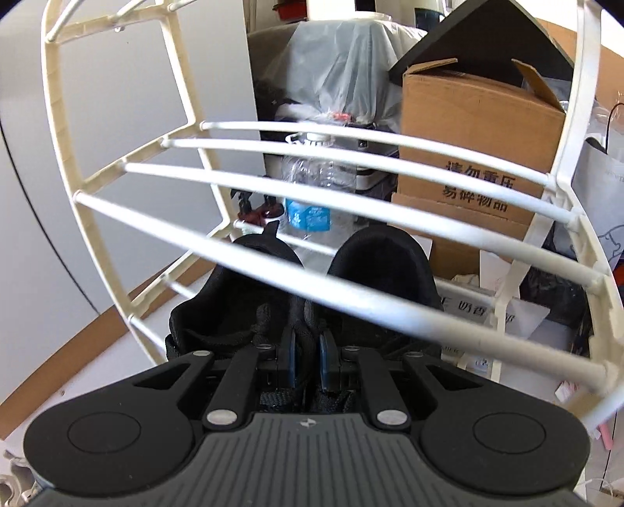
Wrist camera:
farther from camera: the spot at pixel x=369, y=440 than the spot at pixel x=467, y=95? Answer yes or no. no
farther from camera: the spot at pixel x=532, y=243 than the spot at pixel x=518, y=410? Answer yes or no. yes
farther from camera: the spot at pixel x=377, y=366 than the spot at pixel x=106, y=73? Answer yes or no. no
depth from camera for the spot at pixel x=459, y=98 about 13.8 inches
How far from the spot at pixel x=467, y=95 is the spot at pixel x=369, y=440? about 18.7 inches
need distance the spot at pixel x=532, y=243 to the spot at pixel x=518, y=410 about 9.6 inches
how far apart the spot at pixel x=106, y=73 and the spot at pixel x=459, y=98 about 22.0 inches
